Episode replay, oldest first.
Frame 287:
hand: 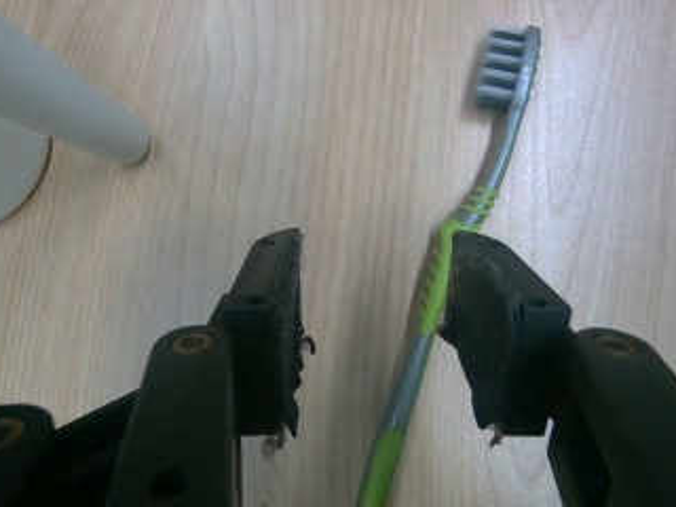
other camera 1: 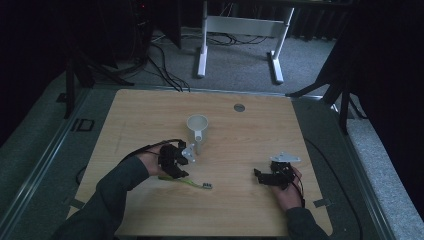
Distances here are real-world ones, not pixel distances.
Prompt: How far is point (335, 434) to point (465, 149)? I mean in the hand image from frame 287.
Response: 0.106m

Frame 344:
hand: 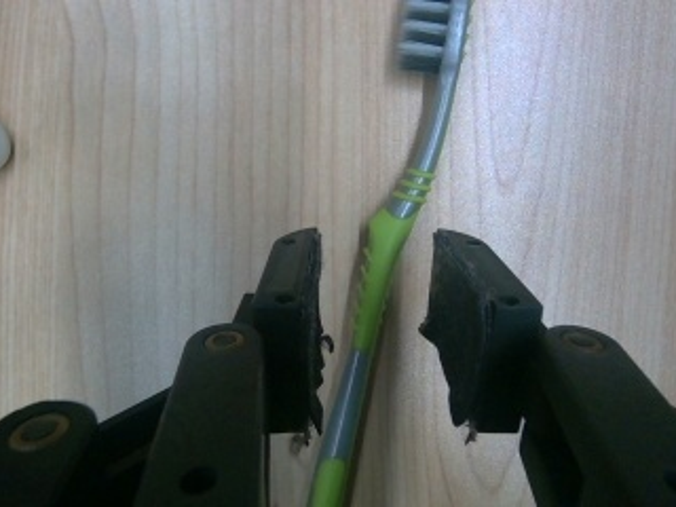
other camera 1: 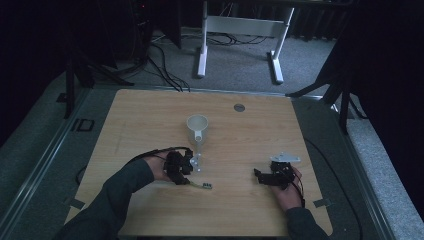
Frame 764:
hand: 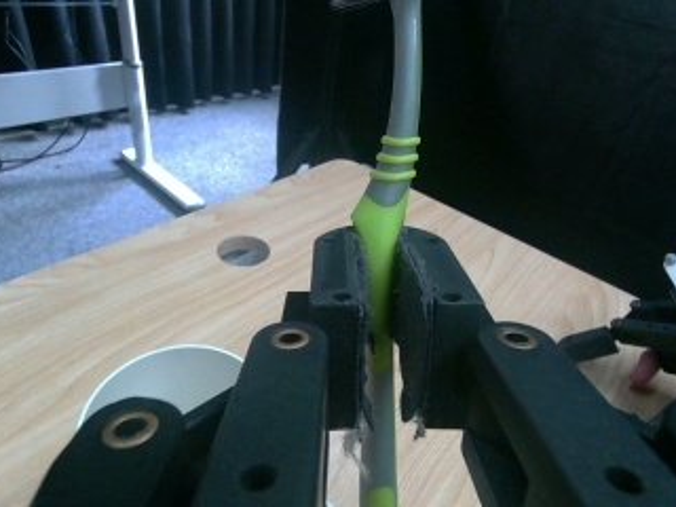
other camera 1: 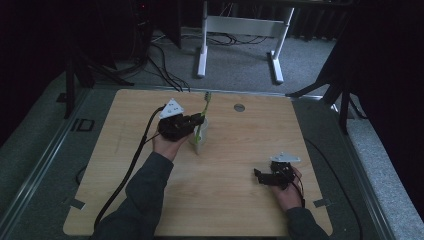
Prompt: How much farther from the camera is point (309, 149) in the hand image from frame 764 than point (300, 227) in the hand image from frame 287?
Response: 1.276m

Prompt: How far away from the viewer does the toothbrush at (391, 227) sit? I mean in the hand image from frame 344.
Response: 0.122m

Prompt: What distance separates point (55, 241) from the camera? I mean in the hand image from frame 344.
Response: 0.134m

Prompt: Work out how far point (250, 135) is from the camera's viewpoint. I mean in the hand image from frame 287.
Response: 0.162m

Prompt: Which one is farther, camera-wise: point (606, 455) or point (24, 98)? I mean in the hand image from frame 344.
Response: point (24, 98)

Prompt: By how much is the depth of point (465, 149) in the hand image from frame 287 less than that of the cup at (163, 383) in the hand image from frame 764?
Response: 0.060m

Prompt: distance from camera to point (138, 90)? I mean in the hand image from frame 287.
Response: 0.167m

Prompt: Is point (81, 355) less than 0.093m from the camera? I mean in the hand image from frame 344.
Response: no

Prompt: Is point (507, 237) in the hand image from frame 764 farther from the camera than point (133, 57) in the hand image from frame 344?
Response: yes

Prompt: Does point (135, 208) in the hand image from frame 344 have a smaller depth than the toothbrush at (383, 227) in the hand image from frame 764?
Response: no

